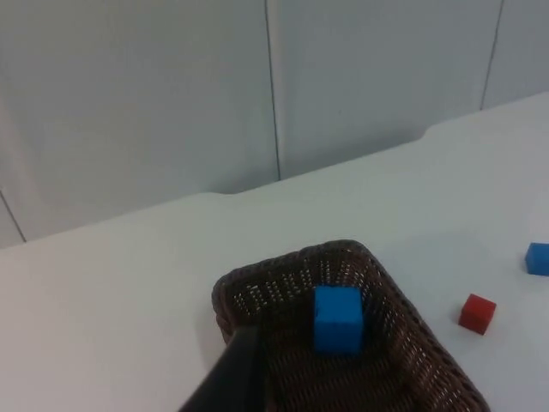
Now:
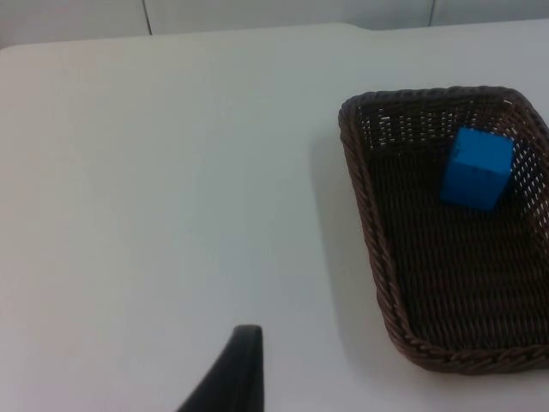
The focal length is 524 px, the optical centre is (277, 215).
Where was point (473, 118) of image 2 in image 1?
[327, 268]
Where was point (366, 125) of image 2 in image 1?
[239, 298]
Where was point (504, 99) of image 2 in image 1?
[347, 249]
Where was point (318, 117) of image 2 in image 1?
[198, 291]
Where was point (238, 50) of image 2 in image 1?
[112, 239]
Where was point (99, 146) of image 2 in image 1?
out of view
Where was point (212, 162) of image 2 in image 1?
[103, 365]
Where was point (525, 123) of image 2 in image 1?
[367, 267]
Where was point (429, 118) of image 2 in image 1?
[291, 278]
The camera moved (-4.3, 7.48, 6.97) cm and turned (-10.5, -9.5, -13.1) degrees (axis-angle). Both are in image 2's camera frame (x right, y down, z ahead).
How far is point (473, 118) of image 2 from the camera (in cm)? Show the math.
Same point in image 1: (327, 268)
Lens distortion: small
Without the rotation = (327, 268) rotated by (10.5, 9.5, 13.1) degrees = (413, 193)
Parallax in y = 193 − 118 = 75 px
Pixels from centre = 193 − 215 = -22 px
Depth = (focal length × move down − pixels from centre × move ahead) ÷ parallax = (524 × 7.48 − (-22) × 6.97) ÷ 75 = (3919.52 − (-153.34)) ÷ 75 = 4072.86 ÷ 75 = 54.3 cm
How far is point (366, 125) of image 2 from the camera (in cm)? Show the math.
Same point in image 1: (239, 298)
Lens distortion: small
Without the rotation = (239, 298) rotated by (10.5, 9.5, 13.1) degrees = (319, 201)
Parallax in y = 201 − 125 = 76 px
Pixels from centre = 201 − 215 = -14 px
Depth = (focal length × move down − pixels from centre × move ahead) ÷ parallax = (524 × 7.48 − (-14) × 6.97) ÷ 76 = (3919.52 − (-97.58)) ÷ 76 = 4017.1 ÷ 76 = 52.9 cm
